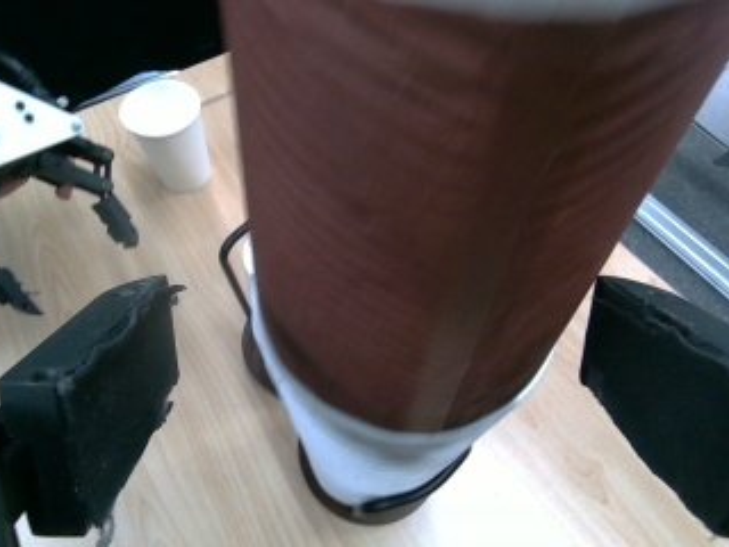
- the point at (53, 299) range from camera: 44.2 cm
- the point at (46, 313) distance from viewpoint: 43.4 cm
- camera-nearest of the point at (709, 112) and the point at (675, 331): the point at (675, 331)
